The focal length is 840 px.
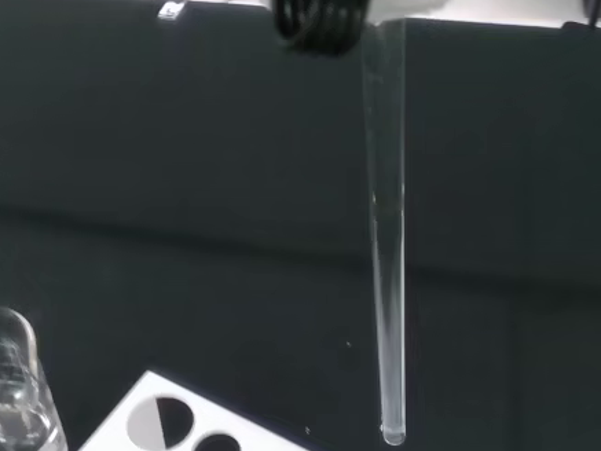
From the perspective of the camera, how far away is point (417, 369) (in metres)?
0.518

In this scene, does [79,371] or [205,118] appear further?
[205,118]

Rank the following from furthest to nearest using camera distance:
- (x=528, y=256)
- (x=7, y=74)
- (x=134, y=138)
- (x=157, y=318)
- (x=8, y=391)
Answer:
(x=7, y=74) → (x=134, y=138) → (x=528, y=256) → (x=157, y=318) → (x=8, y=391)

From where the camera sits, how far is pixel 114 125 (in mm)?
697

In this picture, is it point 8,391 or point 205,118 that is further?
point 205,118

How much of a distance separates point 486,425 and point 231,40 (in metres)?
0.456

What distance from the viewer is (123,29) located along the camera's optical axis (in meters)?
0.811

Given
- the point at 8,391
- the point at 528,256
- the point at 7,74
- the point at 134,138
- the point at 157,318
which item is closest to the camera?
the point at 8,391

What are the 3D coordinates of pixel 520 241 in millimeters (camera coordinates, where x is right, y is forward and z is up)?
(153, 599, -11)

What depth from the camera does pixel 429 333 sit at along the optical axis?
53.9 centimetres

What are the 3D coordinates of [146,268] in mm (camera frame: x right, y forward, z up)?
(-106, 577, -30)

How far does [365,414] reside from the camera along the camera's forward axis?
49.5 cm

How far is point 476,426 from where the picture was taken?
490mm

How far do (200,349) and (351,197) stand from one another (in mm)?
177

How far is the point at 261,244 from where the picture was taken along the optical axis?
596mm

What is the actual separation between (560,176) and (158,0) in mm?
445

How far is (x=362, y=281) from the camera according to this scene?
570 millimetres

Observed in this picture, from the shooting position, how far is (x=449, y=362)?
0.523m

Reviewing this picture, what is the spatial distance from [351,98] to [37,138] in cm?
26.8

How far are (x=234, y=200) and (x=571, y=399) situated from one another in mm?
269

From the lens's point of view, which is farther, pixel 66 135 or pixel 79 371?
pixel 66 135

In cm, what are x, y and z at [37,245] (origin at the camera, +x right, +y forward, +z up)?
(-18.7, 59.3, -1.4)

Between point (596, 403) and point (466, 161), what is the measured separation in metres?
0.225
